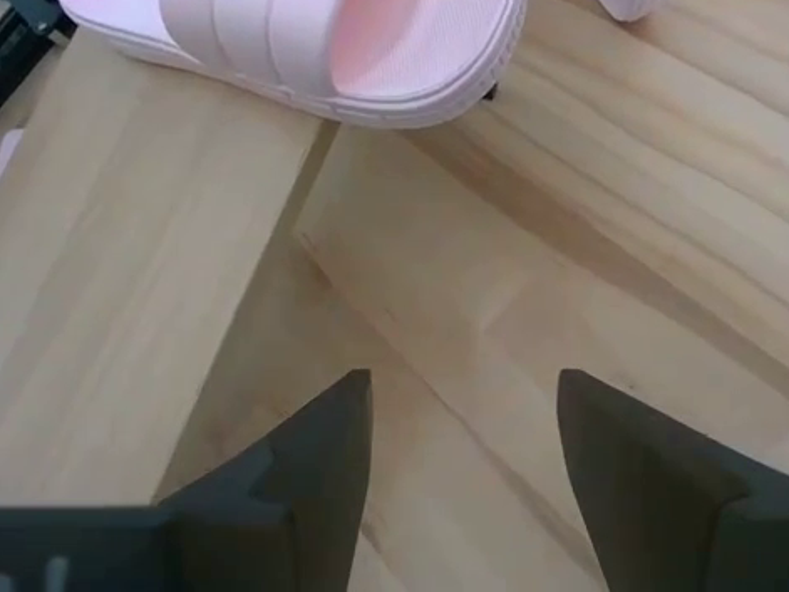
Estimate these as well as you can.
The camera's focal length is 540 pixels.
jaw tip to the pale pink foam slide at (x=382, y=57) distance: 14.6 centimetres
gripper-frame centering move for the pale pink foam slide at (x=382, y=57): 2.6 centimetres left, 6.8 centimetres up
